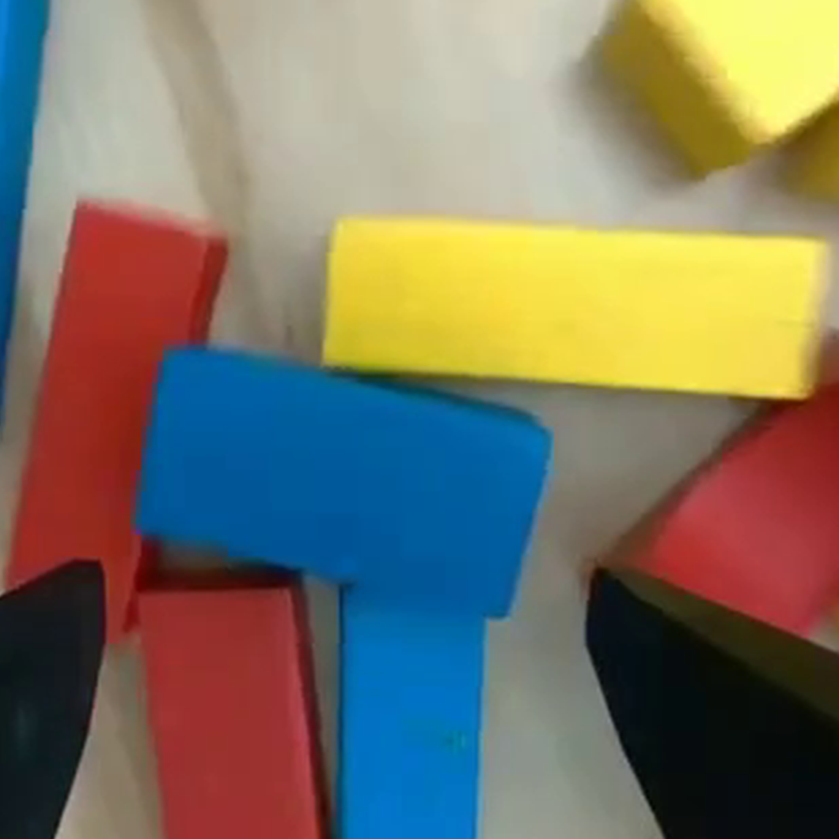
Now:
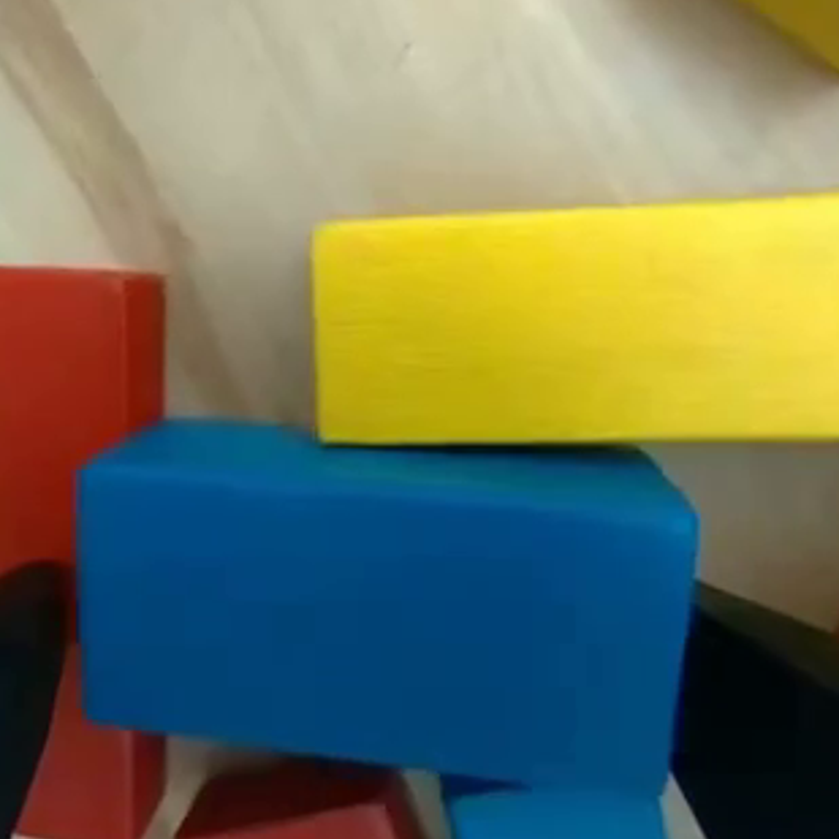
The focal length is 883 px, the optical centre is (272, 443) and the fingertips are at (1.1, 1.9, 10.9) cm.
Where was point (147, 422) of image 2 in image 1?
[201, 333]
